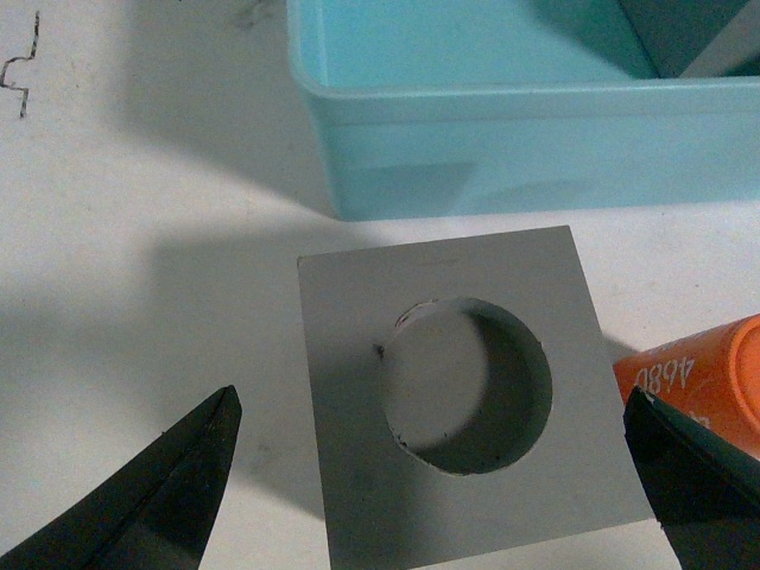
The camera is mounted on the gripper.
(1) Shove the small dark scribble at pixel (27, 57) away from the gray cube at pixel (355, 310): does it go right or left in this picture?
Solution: left
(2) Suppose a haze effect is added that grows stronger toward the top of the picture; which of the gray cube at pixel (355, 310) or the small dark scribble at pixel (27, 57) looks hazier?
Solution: the small dark scribble
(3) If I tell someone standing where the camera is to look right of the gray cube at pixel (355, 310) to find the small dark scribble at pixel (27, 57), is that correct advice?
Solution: no
